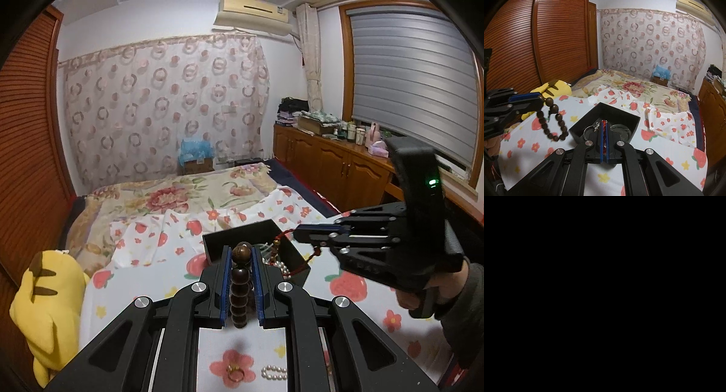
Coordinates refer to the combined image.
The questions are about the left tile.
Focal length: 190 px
Subtracting the depth of point (141, 305) from that of the black box at pixel (290, 257) gives 0.224 meters.
The estimated distance from point (284, 71) to the black box at pixel (290, 257) is 2.342 meters.
The image puts point (267, 89) at a depth of 1.856 meters.
